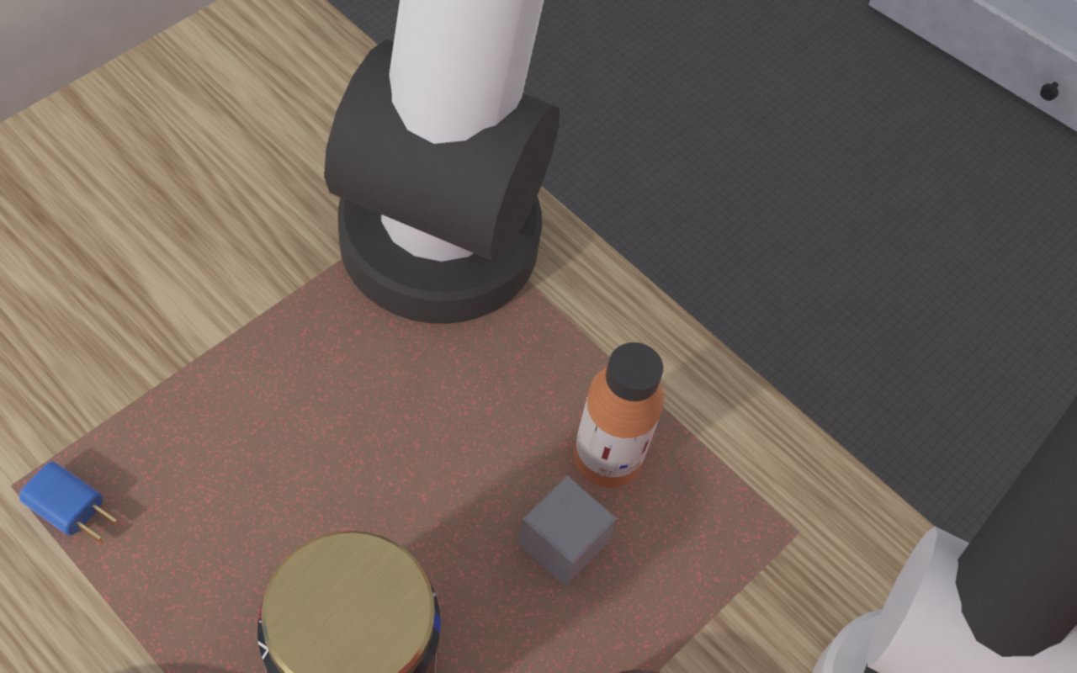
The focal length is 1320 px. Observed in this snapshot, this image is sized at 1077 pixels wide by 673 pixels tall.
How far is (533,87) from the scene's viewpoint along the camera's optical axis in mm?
2029

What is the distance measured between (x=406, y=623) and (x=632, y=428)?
0.176 meters

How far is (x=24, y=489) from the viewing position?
0.744m

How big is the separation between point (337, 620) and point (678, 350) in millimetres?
318

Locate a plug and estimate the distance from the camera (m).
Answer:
(63, 500), 0.742 m

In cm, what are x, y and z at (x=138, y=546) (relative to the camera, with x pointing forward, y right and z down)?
(75.0, -22.8, 11.9)

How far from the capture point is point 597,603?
75.8 cm

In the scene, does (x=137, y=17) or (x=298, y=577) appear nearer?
(x=298, y=577)

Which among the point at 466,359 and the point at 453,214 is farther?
the point at 466,359

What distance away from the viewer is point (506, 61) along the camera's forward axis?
28.24 inches

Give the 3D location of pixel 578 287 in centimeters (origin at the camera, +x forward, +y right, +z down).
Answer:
(87.1, 2.6, -3.3)

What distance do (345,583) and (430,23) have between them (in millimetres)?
295

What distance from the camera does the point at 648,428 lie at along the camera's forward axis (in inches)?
29.11

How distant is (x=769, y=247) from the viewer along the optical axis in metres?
1.912

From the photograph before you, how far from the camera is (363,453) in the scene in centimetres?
79.3

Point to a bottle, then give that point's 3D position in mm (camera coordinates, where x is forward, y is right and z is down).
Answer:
[620,416], at (726, 45, 44)

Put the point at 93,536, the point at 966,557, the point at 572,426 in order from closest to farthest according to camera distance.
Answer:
the point at 966,557
the point at 93,536
the point at 572,426

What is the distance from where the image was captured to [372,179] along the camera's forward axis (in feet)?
2.511

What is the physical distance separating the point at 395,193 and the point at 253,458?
179 mm
